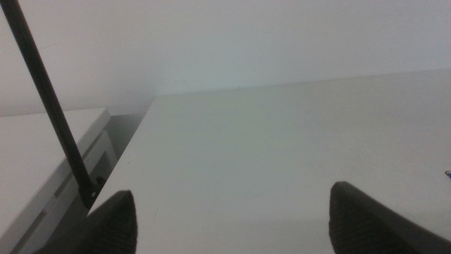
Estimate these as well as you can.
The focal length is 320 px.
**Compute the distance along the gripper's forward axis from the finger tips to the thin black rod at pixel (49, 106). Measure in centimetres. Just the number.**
30.5

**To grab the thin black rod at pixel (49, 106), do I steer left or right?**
left

